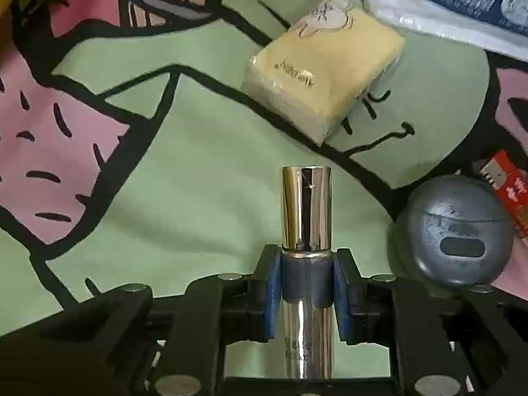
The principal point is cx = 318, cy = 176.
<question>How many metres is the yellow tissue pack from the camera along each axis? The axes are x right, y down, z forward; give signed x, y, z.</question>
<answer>0.006, -0.038, 0.213</answer>
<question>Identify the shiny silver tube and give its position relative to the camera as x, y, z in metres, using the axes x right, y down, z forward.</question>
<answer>-0.002, 0.016, 0.136</answer>
